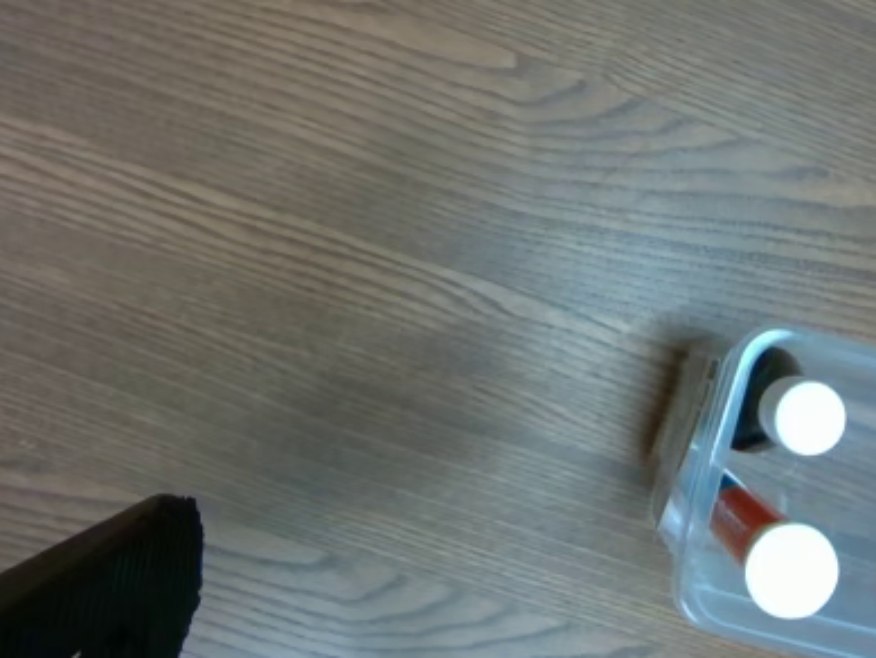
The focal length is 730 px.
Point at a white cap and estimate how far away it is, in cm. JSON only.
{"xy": [802, 408], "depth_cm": 29.0}
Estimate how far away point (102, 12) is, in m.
0.373
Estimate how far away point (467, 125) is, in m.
0.392
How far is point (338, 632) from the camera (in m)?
0.380
